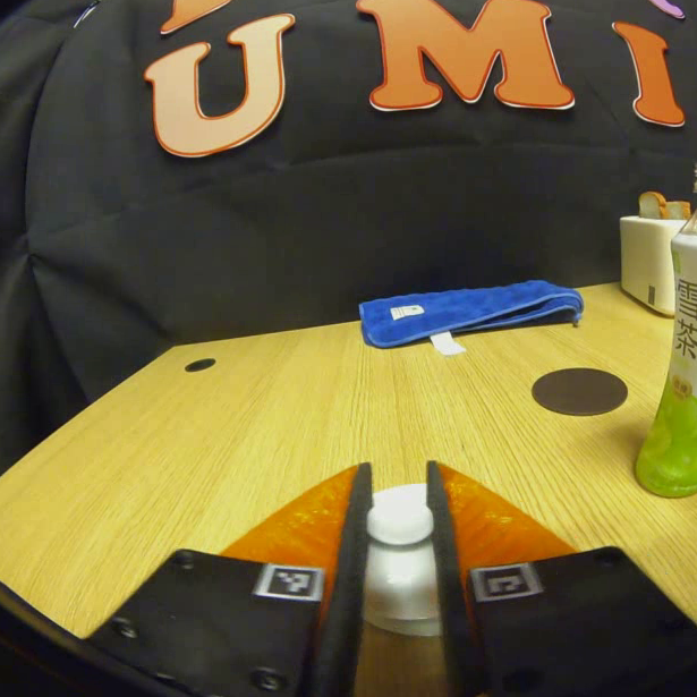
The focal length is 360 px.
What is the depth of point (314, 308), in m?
0.656
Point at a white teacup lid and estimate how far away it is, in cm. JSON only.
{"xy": [399, 572], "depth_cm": 8.5}
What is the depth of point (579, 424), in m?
0.268
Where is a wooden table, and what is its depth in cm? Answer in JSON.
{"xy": [257, 414], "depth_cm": 37.4}
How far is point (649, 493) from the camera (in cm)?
16.7
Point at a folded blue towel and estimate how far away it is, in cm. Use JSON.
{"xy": [467, 309], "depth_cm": 55.8}
